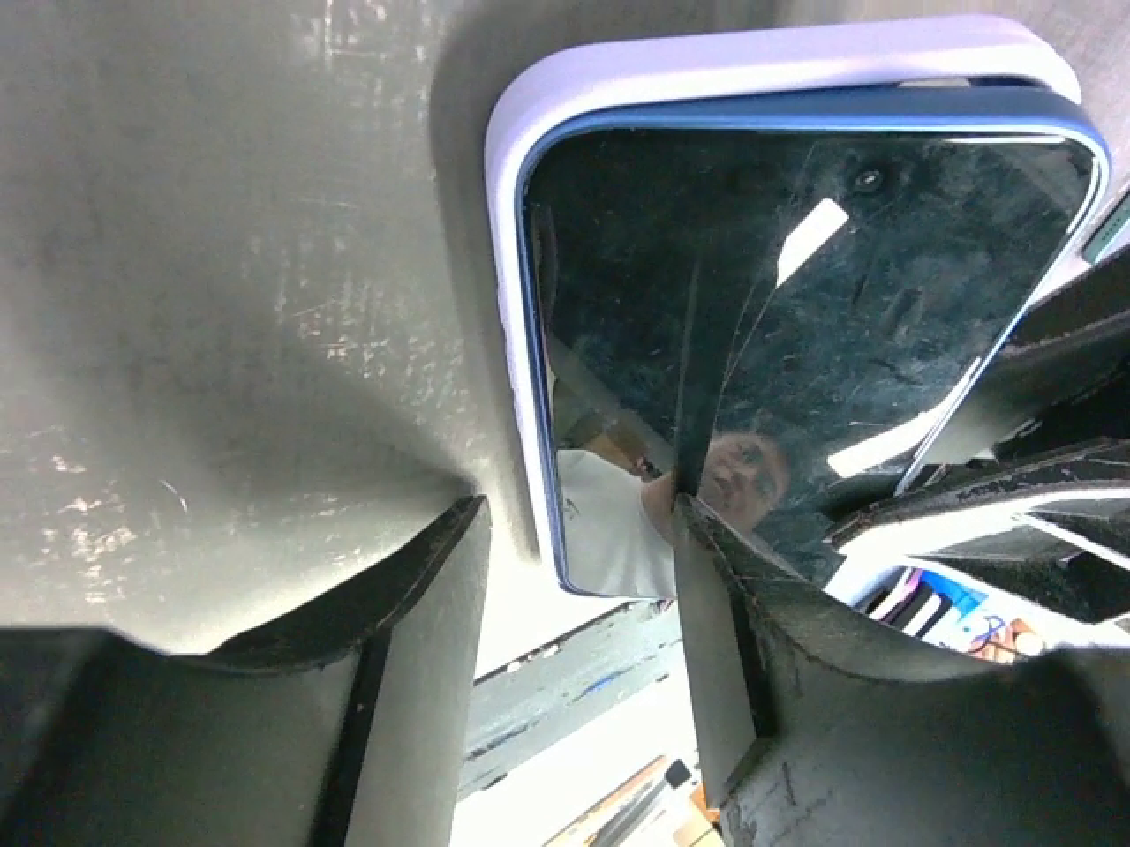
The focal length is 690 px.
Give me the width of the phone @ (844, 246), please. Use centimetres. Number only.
8.4

